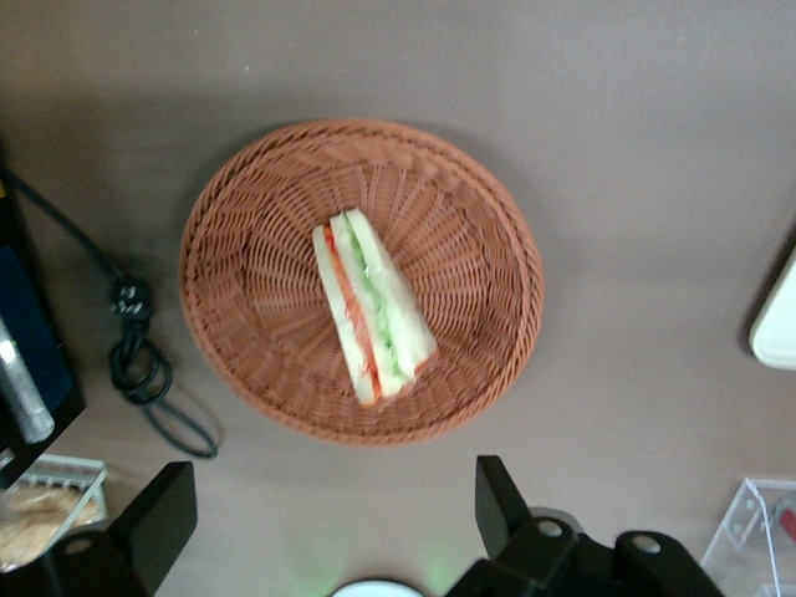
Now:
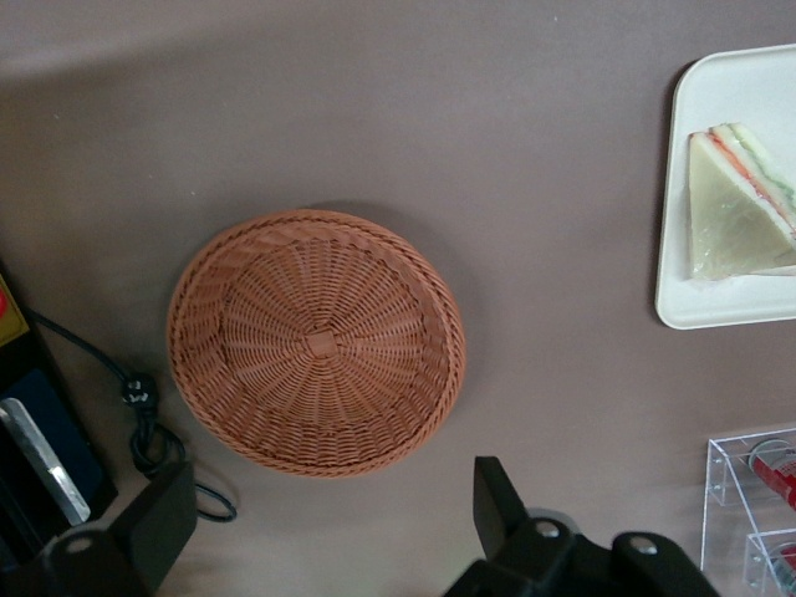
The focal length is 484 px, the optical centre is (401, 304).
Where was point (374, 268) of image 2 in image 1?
[451, 215]
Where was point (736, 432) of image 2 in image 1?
[776, 476]
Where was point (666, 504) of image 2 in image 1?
[675, 531]
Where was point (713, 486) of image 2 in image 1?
[731, 524]
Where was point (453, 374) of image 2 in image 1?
[513, 362]
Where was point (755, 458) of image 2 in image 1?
[785, 508]
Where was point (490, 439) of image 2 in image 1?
[517, 436]
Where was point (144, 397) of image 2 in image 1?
[137, 308]
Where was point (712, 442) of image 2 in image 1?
[747, 481]
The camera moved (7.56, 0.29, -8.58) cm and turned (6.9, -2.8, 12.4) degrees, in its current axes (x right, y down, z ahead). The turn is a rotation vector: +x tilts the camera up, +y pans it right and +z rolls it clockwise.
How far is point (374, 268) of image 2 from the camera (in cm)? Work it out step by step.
Same point in image 1: (451, 215)
Lens distortion: small
Corrected for the turn = (451, 215) rotated by (-6.9, 2.8, -12.4) degrees = (460, 262)
Disparity in x = 460 − 374 = 86 px
Pixels from centre = 460 − 401 = 59 px
Depth = (focal length × move right − pixels from centre × move ahead) ÷ disparity = (484 × 7.56 − 59 × (-8.58)) ÷ 86 = (3659.04 − (-506.22)) ÷ 86 = 4165.26 ÷ 86 = 48.4 cm
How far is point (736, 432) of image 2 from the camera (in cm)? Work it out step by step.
Same point in image 1: (776, 476)
Lens distortion: small
Corrected for the turn = (776, 476) rotated by (-6.9, 2.8, -12.4) degrees = (870, 457)
Disparity in x = 870 − 736 = 134 px
Pixels from centre = 870 − 401 = 469 px
Depth = (focal length × move right − pixels from centre × move ahead) ÷ disparity = (484 × 7.56 − 469 × (-8.58)) ÷ 134 = (3659.04 − (-4024.02)) ÷ 134 = 7683.06 ÷ 134 = 57.3 cm
